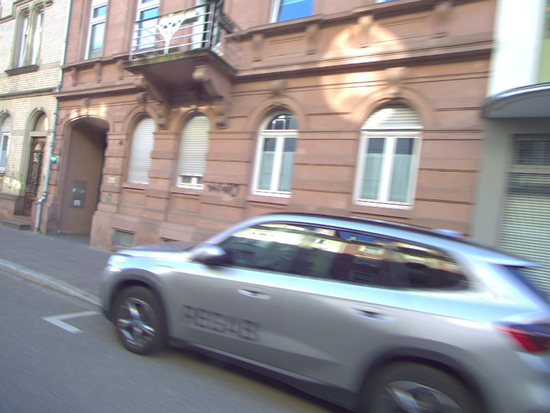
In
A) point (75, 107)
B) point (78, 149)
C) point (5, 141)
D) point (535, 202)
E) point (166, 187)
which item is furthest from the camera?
point (5, 141)

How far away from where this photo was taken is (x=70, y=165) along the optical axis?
11260 mm

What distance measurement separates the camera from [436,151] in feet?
19.3

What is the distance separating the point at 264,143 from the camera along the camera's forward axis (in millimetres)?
7762

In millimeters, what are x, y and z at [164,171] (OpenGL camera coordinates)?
(-2777, 834, -8566)

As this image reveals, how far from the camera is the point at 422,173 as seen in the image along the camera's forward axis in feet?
19.4

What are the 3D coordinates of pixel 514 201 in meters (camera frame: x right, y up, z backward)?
(3.74, 0.07, -5.70)

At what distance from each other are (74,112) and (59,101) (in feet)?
3.49

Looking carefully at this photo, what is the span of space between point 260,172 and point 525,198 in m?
4.72

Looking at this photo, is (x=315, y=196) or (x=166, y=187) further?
(x=166, y=187)

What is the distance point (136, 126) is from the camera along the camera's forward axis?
9500mm

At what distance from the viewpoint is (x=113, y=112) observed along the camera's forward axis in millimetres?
9696

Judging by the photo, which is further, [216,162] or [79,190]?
[79,190]

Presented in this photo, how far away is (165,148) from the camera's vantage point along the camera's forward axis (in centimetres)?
864

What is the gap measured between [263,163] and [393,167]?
9.01 ft

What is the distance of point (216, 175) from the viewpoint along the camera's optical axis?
25.6 feet

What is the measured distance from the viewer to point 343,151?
258 inches

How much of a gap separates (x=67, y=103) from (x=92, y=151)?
1.72 meters

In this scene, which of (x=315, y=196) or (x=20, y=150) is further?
(x=20, y=150)

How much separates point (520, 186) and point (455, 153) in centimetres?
109

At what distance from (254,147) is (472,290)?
5682mm

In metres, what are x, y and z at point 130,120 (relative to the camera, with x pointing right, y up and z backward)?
(-3.98, 2.27, -9.38)

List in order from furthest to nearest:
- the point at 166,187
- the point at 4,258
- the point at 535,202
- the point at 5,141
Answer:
the point at 5,141 → the point at 166,187 → the point at 4,258 → the point at 535,202
